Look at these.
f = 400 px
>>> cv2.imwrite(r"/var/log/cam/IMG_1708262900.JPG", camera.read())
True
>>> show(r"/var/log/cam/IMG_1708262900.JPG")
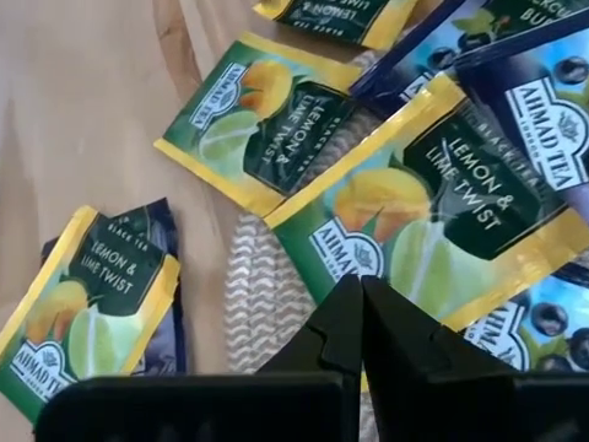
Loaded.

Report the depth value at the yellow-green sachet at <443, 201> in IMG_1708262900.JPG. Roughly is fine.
Depth: 11 centimeters.
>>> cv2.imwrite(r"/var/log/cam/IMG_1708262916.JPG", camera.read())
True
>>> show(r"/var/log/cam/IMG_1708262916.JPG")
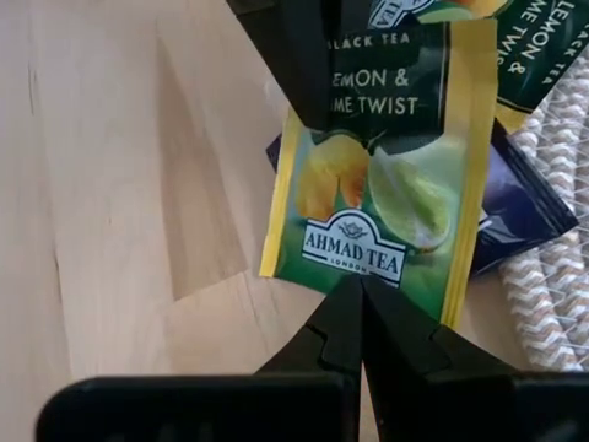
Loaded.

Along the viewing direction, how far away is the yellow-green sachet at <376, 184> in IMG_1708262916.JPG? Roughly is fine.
11 centimeters or so.
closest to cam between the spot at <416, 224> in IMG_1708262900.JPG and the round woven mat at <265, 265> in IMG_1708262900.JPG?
That's the spot at <416, 224> in IMG_1708262900.JPG.
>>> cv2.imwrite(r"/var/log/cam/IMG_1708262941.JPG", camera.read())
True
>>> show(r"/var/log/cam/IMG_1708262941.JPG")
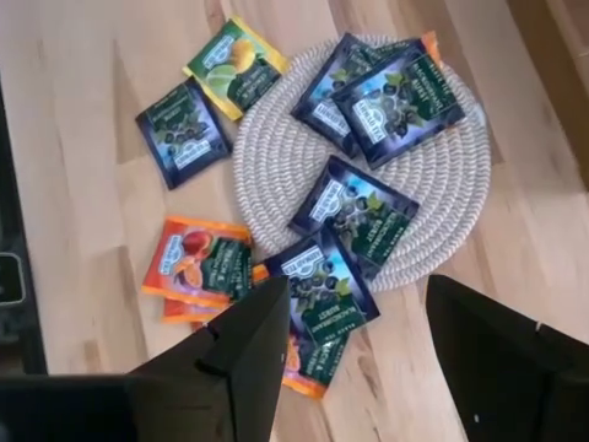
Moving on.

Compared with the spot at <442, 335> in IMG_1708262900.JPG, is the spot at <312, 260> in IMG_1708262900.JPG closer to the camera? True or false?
False.
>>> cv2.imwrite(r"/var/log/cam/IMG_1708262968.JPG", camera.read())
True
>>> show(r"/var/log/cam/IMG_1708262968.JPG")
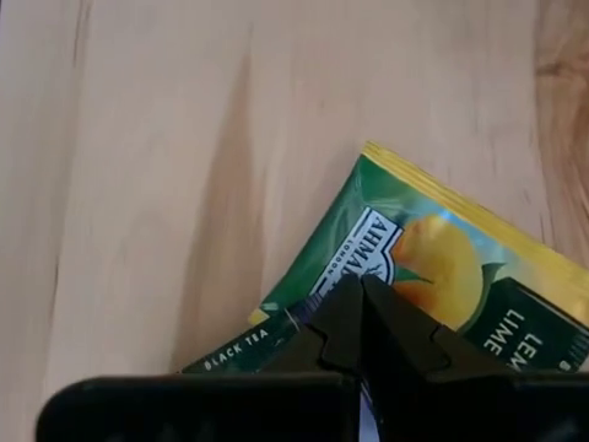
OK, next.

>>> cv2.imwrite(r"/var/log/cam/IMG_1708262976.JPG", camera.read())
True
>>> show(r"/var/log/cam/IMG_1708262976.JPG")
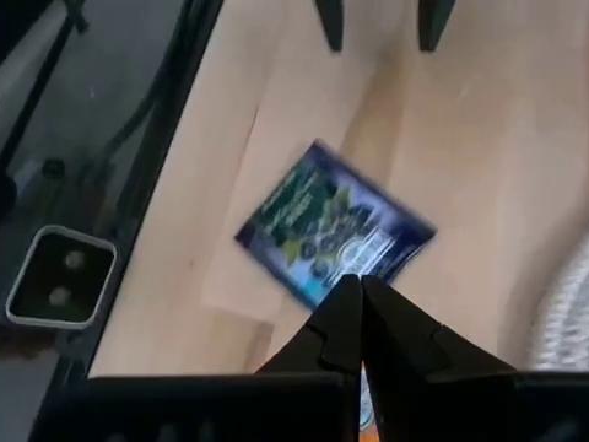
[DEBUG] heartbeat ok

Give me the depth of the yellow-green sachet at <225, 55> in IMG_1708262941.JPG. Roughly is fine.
Somewhere near 34 centimeters.
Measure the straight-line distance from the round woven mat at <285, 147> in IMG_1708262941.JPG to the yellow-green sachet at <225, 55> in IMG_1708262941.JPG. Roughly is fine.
Best guess: 10 centimeters.
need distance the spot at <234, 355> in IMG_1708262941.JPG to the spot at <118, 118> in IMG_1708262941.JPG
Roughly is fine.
Looks like 35 centimeters.
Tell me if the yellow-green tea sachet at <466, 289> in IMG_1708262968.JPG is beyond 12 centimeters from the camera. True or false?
False.
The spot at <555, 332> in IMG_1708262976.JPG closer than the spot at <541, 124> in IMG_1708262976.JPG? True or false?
True.
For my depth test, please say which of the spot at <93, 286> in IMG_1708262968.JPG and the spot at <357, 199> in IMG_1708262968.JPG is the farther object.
I think the spot at <93, 286> in IMG_1708262968.JPG.
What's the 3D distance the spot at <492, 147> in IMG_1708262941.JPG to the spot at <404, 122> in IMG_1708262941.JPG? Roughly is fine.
approx 7 centimeters
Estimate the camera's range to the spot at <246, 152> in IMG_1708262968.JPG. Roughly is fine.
The depth is 11 centimeters.
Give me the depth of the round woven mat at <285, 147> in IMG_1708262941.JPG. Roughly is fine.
The round woven mat at <285, 147> in IMG_1708262941.JPG sits about 32 centimeters away.
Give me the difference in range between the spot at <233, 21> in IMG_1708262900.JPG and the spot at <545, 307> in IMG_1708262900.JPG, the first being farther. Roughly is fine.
Just about 9 centimeters.
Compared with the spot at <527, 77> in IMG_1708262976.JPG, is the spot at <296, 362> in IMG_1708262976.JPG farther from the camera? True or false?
False.
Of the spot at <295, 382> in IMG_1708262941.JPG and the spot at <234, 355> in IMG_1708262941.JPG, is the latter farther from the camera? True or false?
False.
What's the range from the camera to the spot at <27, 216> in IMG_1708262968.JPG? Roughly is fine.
Around 14 centimeters.
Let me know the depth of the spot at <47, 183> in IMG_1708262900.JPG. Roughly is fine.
19 centimeters or so.
